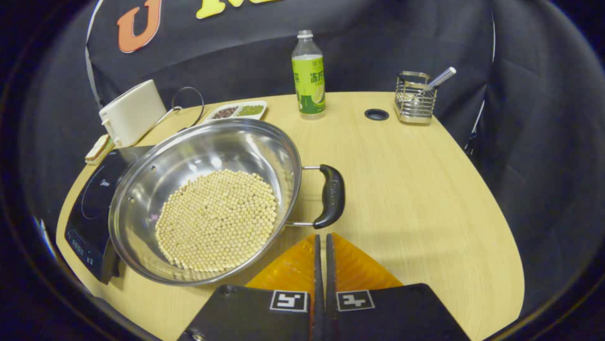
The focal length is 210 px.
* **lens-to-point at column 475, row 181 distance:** 0.230 metres
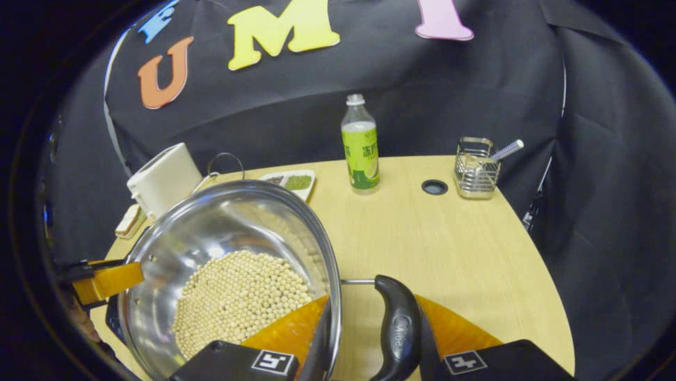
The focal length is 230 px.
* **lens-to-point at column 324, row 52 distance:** 0.540 metres
